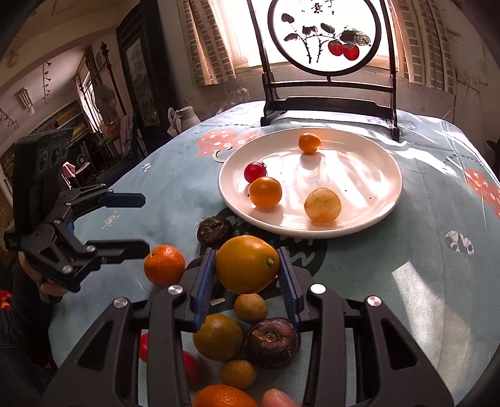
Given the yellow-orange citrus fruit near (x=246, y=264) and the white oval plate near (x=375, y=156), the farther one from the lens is the white oval plate.
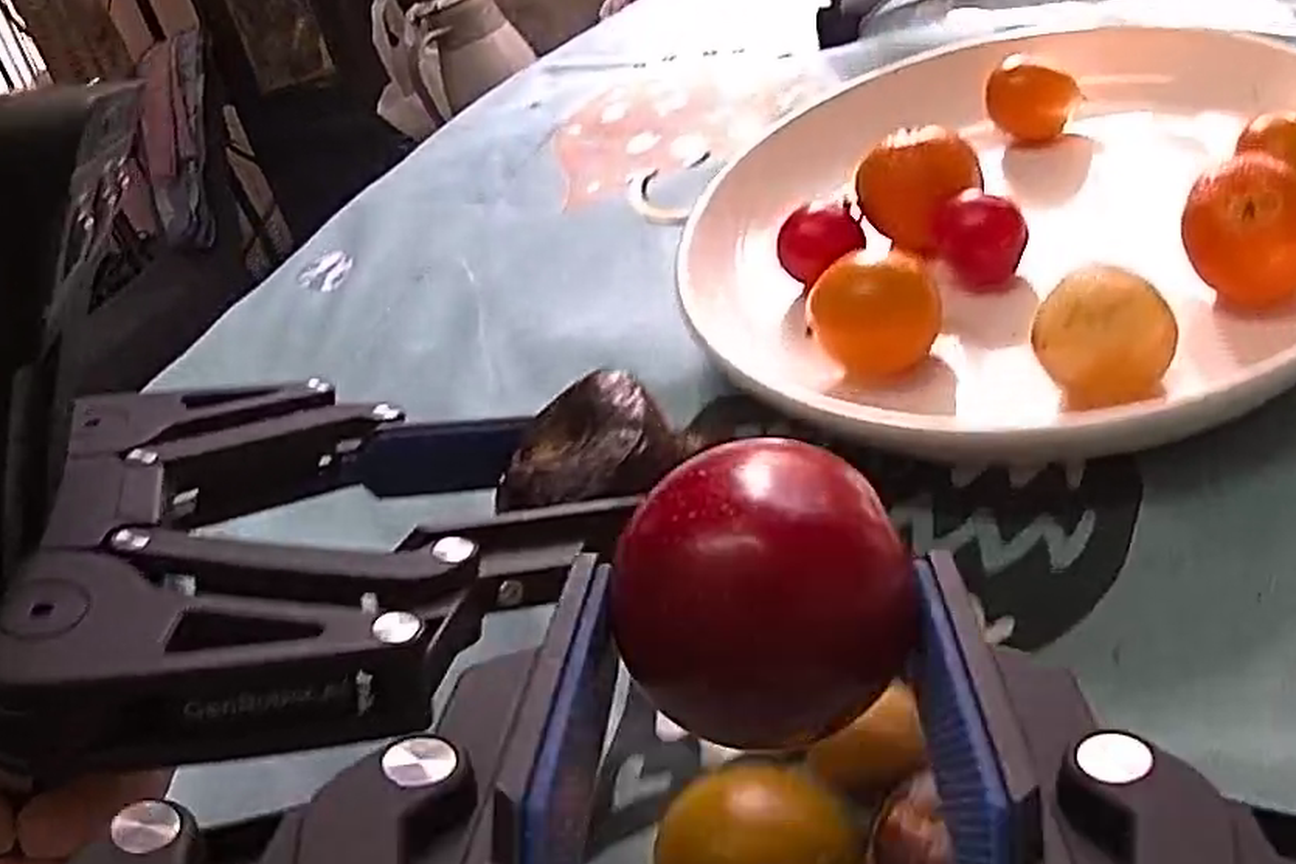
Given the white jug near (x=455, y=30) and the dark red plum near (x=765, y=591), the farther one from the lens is the white jug.
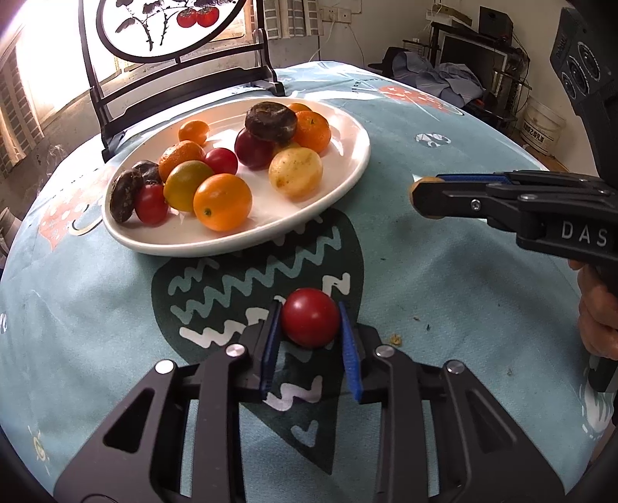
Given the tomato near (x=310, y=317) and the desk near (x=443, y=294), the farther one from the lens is the desk.
